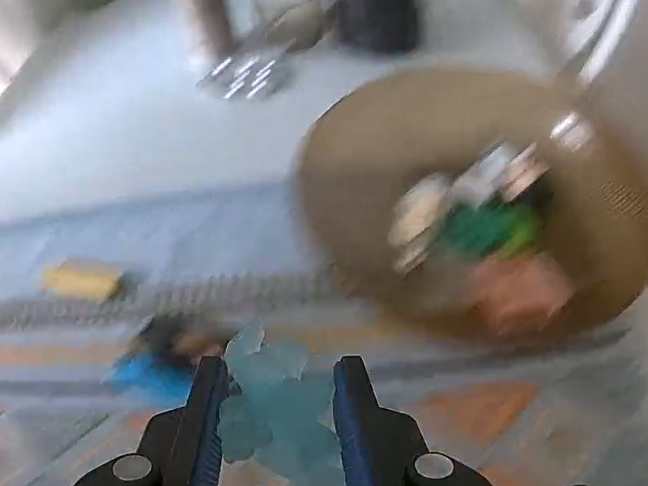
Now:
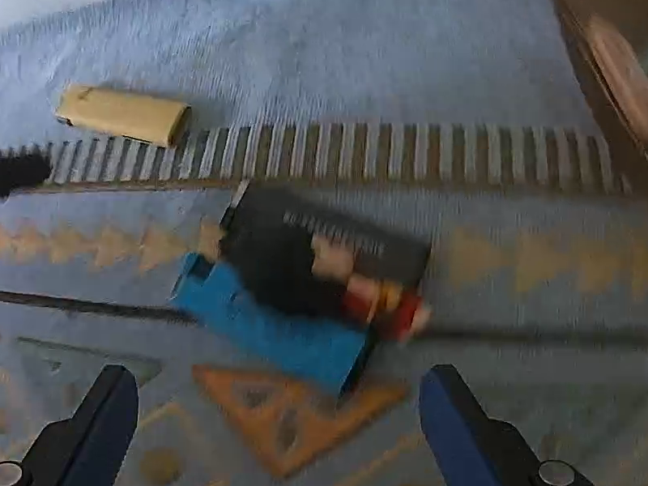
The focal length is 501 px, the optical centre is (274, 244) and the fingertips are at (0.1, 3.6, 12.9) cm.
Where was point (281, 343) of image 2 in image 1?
[173, 388]
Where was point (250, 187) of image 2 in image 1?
[156, 313]
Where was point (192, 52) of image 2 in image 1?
[125, 243]
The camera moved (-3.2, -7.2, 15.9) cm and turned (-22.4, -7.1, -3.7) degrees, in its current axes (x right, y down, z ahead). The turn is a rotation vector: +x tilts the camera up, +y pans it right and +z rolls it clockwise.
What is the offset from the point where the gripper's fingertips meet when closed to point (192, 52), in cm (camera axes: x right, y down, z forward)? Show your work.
Same point in image 1: (125, 243)
Lens distortion: too large to triangulate
Depth ≈ 24.7 cm
Right of the camera ≈ -4.3 cm
Down from the camera ≈ -10.1 cm
From the fingertips = (right, down, depth) − fingertips = (-4.3, -10.1, 24.7) − (0.1, 3.6, 12.9) = (-4.4, -13.7, 11.8) cm
Between the fingers? no
